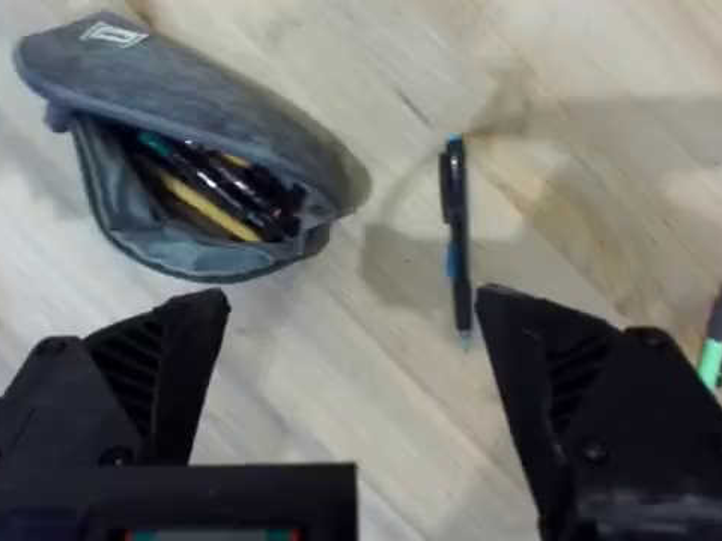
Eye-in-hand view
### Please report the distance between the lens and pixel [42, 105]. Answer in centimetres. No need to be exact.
42cm

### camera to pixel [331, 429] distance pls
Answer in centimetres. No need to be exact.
43cm

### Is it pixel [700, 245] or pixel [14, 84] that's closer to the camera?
pixel [700, 245]

